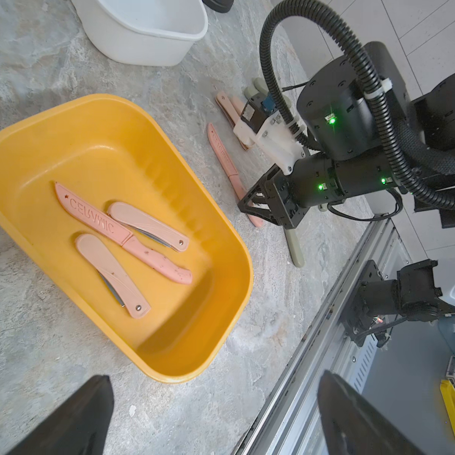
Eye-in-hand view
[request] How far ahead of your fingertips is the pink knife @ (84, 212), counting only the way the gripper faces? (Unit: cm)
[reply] about 17.6 cm
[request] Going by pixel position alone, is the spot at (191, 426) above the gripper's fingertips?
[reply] no
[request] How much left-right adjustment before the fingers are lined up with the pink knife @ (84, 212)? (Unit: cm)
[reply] left 13.3 cm
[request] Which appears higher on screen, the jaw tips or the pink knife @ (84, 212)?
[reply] the pink knife @ (84, 212)
